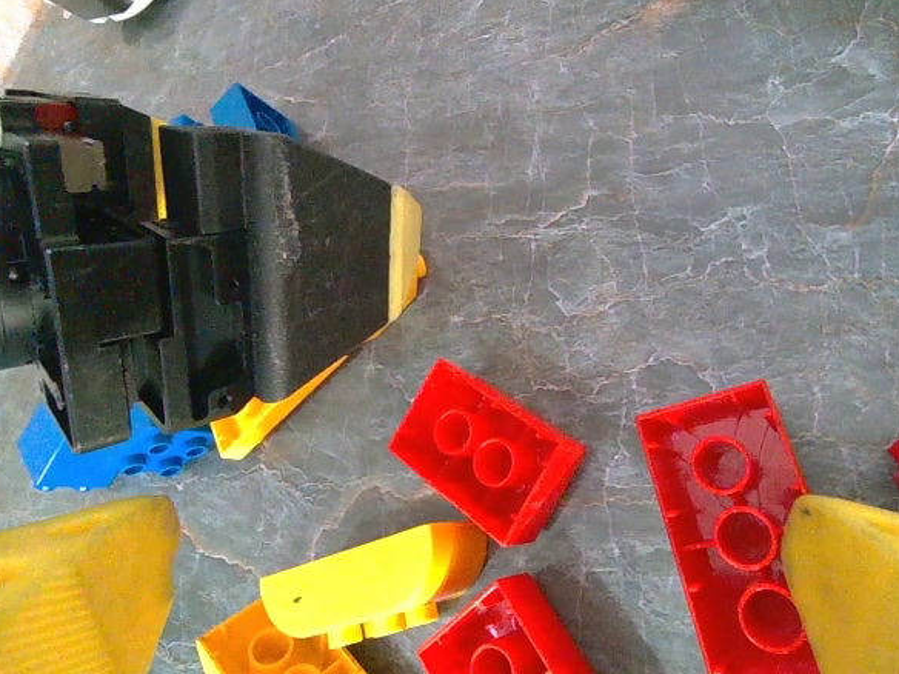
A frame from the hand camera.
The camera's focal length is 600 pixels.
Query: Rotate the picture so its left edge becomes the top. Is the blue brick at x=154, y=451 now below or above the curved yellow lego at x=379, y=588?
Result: Above.
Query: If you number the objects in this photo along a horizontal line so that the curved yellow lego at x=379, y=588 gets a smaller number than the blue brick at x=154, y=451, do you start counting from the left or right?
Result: Right.
